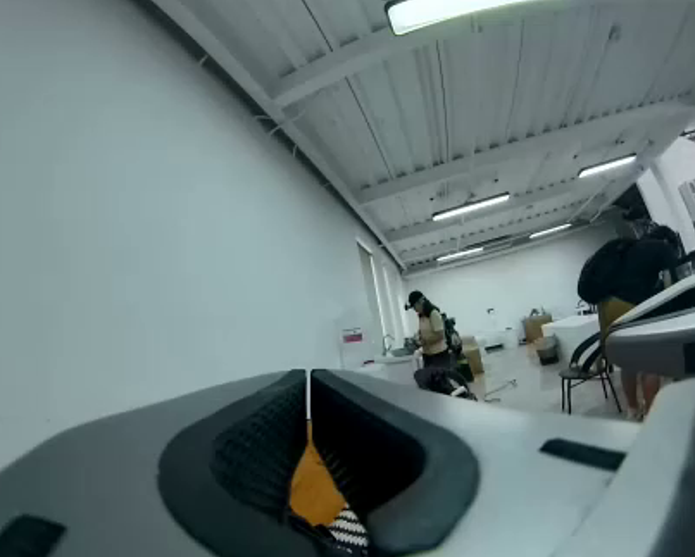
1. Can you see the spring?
No.
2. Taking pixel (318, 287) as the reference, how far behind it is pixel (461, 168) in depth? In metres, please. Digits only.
0.80
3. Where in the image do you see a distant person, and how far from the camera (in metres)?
(426, 325), 2.85 metres
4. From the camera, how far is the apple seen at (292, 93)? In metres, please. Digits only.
Apple not visible.
